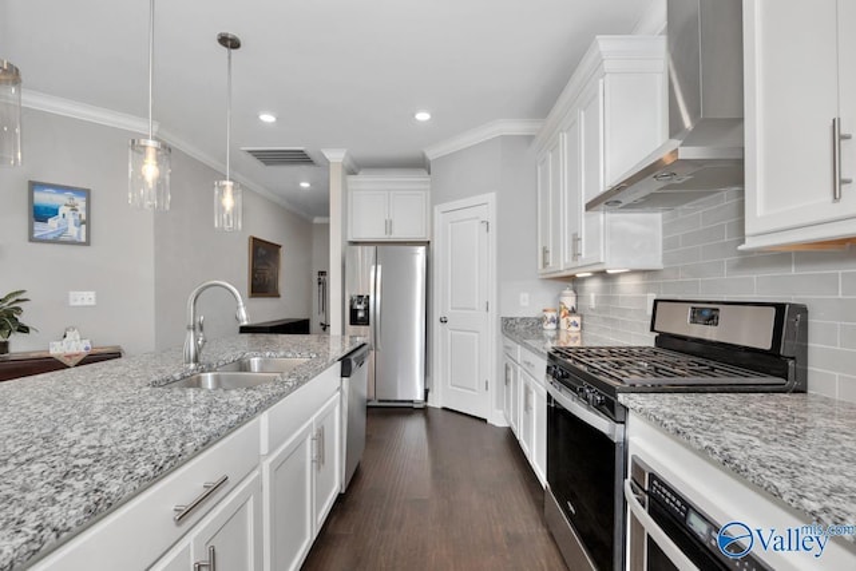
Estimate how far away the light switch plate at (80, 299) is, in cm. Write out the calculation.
Edge pixels: (68, 299), (96, 299)
Real span ≈ 22.7 cm
Span in the image = 96 − 68 = 28 px
Focal length ≈ 380 px
Distance from the camera = focal length × real span ÷ span in the image = 380 × 22.7 ÷ 28 = 308.1 cm
